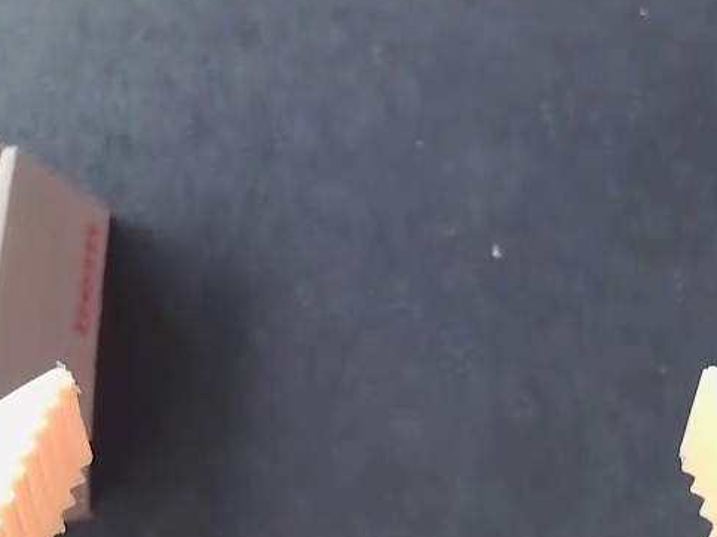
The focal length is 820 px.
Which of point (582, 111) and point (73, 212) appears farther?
point (582, 111)

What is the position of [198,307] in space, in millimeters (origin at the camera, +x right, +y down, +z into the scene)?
(-63, 15, 315)

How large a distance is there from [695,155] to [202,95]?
20.7cm

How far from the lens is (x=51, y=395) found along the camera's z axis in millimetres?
121

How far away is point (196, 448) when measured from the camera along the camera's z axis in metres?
0.30

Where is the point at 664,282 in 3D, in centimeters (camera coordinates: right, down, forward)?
(11.9, 0.5, 30.0)

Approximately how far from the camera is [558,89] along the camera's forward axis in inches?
12.57

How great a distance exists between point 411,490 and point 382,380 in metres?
0.04

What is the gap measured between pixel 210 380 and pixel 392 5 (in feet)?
0.57

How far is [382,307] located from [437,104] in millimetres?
85

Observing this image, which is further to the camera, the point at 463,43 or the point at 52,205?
the point at 463,43

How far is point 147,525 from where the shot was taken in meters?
0.30

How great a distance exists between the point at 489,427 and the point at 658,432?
66 millimetres

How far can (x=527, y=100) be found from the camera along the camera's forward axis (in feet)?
1.05

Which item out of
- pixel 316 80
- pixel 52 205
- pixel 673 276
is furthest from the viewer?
pixel 316 80

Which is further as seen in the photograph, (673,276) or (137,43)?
(137,43)

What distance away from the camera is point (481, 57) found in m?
0.33

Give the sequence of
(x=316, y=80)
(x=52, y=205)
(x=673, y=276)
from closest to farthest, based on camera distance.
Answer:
(x=52, y=205)
(x=673, y=276)
(x=316, y=80)

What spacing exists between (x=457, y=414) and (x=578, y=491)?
55 mm

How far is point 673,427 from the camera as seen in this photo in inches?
11.35

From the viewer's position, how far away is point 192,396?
30.8cm

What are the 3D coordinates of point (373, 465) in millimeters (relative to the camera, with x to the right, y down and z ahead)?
(5, 73, 297)

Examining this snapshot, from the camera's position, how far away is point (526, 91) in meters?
0.32
